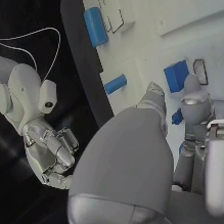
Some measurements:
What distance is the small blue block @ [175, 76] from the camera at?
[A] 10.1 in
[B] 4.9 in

B

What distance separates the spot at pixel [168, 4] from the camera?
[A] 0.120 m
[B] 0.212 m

A

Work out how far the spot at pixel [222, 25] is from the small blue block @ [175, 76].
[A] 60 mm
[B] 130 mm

A

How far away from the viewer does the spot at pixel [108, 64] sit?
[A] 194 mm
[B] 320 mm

B

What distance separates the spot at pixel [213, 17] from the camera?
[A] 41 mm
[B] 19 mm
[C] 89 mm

C

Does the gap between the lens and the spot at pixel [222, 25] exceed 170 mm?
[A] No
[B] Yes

A

